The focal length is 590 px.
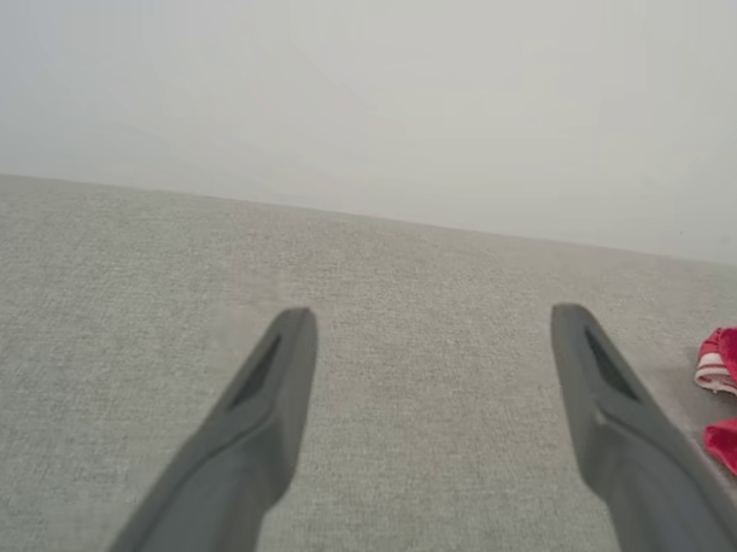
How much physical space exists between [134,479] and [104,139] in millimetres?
433

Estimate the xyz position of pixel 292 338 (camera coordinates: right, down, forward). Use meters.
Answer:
(-0.011, 0.009, 0.094)

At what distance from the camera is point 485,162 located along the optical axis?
0.627m

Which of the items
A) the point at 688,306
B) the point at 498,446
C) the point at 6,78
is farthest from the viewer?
the point at 6,78

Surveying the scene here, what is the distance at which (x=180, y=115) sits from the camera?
1.885 feet

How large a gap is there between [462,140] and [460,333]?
335 mm

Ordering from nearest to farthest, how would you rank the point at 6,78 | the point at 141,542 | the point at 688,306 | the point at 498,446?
the point at 141,542 → the point at 498,446 → the point at 688,306 → the point at 6,78

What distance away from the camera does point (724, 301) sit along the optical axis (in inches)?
15.97

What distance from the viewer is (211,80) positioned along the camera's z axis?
1.835 feet

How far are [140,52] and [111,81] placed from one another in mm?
39

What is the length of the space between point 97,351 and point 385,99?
0.384m

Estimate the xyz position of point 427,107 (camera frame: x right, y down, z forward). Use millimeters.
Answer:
(60, -172, 590)

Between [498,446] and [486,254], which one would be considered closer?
[498,446]

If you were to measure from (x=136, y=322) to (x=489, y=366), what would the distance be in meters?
0.179

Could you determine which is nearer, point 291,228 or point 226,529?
point 226,529

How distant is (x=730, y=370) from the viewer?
0.282 metres

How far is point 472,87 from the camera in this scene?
0.580 m

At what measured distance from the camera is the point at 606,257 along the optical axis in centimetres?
44.0

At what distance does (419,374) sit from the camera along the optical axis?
297mm

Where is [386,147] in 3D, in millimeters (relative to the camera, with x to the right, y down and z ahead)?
(19, -134, 608)

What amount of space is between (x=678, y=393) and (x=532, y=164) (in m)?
0.373

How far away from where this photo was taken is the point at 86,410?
0.262 m

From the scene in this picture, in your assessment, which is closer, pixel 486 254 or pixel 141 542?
pixel 141 542
